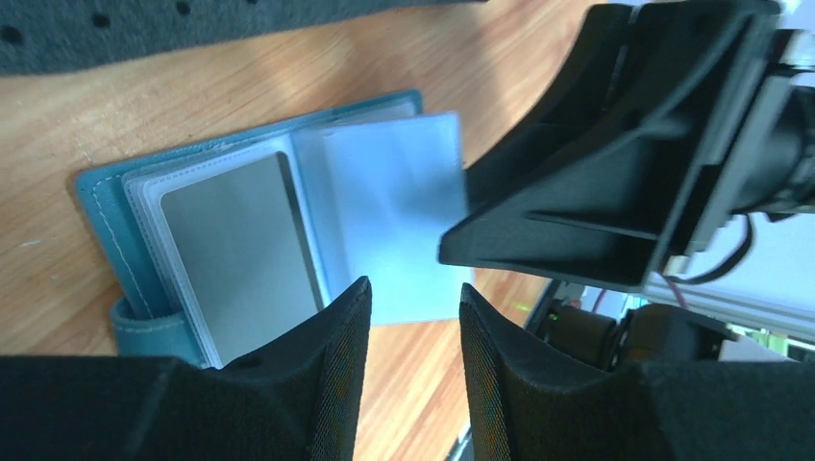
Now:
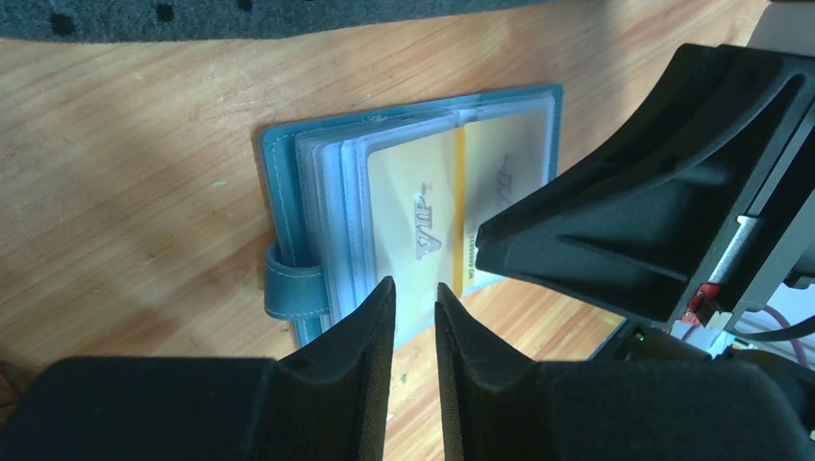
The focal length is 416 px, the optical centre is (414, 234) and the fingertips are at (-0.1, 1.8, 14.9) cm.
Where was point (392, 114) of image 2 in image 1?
[238, 140]
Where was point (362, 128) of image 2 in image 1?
[205, 158]
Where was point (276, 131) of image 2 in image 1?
[95, 174]
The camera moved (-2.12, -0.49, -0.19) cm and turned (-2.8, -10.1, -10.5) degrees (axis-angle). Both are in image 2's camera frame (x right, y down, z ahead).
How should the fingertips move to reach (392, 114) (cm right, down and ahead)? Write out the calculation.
Match in image 1: (238, 140)
Lens distortion: small
Corrected for the turn = (238, 140) rotated by (2.8, 10.1, 10.5) degrees = (338, 101)
Disparity in x = 338 − 392 = -54 px
Pixels from centre = 338 − 414 = -76 px
Depth = (focal length × move right − pixels from centre × move ahead) ÷ disparity = (416 × (-2.12) − (-76) × (-0.19)) ÷ (-54) = (-881.92 − 14.44) ÷ (-54) = -896.36 ÷ (-54) = 16.6 cm
Right of the camera = (x − centre x) × depth ÷ focal length = (392 − 414) × 16.6 ÷ 416 = -0.9 cm
Down from the camera = (y − centre y) × depth ÷ focal length = (114 − 234) × 16.6 ÷ 416 = -4.8 cm
Offset = (right, down, depth) − fingertips = (-0.9, -4.8, 16.6) − (-0.1, 1.8, 14.9) = (-0.8, -6.6, 1.7) cm
Between the fingers? no
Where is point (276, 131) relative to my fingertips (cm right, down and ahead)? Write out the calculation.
Match in image 1: (95, 174)
Lens distortion: small
Corrected for the turn = (95, 174) rotated by (2.8, 10.1, 10.5) degrees = (211, 115)
Disparity in x = 211 − 276 = -65 px
Pixels from centre = 211 − 414 = -203 px
Depth = (focal length × move right − pixels from centre × move ahead) ÷ disparity = (416 × (-2.12) − (-203) × (-0.19)) ÷ (-65) = (-881.92 − 38.57) ÷ (-65) = -920.49 ÷ (-65) = 14.2 cm
Right of the camera = (x − centre x) × depth ÷ focal length = (276 − 414) × 14.2 ÷ 416 = -4.7 cm
Down from the camera = (y − centre y) × depth ÷ focal length = (131 − 234) × 14.2 ÷ 416 = -3.5 cm
Offset = (right, down, depth) − fingertips = (-4.7, -3.5, 14.2) − (-0.1, 1.8, 14.9) = (-4.6, -5.3, -0.7) cm
Between the fingers? no
